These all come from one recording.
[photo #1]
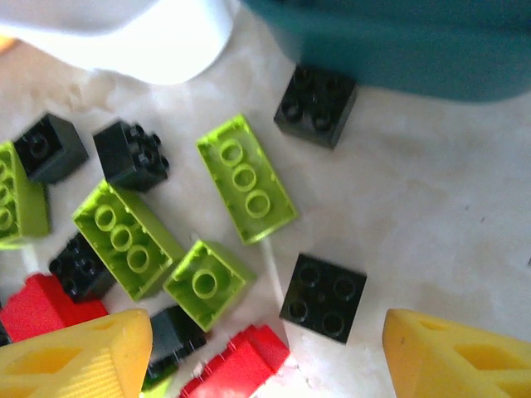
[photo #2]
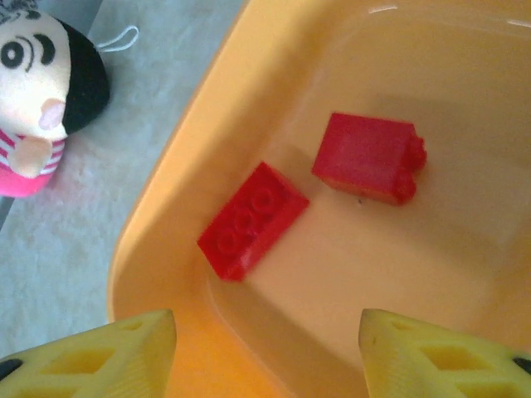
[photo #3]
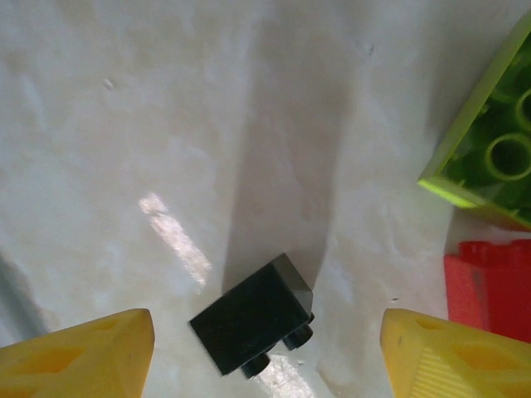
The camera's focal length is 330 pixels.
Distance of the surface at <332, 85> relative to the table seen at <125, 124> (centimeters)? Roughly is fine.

Approximately 9 centimeters

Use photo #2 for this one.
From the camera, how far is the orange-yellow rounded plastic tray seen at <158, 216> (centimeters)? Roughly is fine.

Approximately 18 centimeters

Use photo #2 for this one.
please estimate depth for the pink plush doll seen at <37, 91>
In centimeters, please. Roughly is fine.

Approximately 26 centimeters

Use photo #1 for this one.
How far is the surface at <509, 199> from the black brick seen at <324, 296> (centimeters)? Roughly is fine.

Approximately 10 centimeters

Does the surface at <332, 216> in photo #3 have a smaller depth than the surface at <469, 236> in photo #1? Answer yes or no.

Yes

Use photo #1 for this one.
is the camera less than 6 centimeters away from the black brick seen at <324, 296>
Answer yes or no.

No

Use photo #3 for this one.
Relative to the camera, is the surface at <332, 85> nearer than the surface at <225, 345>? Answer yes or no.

No

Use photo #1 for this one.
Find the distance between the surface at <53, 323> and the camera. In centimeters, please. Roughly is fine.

Approximately 17 centimeters

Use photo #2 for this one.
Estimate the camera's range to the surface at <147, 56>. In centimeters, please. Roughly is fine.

Approximately 31 centimeters

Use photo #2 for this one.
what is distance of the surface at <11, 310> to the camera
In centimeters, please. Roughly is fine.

Approximately 34 centimeters

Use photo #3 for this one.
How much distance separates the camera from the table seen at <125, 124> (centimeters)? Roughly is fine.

Approximately 14 centimeters

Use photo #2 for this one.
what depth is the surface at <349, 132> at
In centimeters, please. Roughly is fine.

Approximately 15 centimeters

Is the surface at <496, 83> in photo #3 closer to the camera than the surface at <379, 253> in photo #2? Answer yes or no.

Yes

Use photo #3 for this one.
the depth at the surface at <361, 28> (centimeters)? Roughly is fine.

Approximately 12 centimeters

